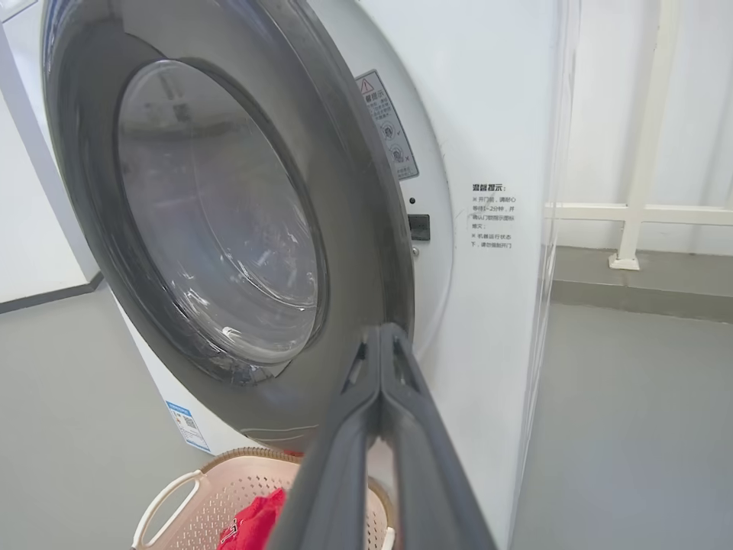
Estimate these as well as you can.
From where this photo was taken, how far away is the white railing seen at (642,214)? It's roughly 83.5 centimetres from the lens.
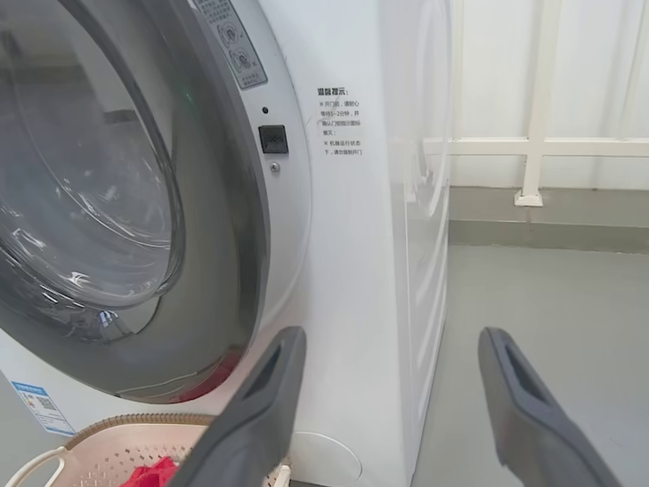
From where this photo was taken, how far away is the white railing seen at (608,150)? It's roughly 90.9 centimetres from the lens.
